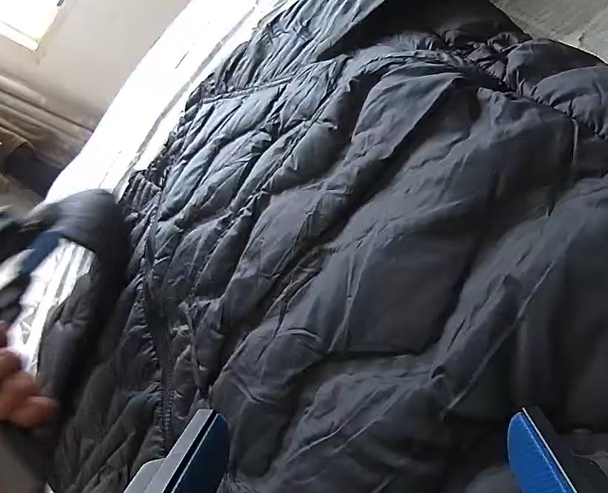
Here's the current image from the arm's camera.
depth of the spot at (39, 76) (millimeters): 1963
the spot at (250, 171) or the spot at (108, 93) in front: spot at (250, 171)
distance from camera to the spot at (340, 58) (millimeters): 270
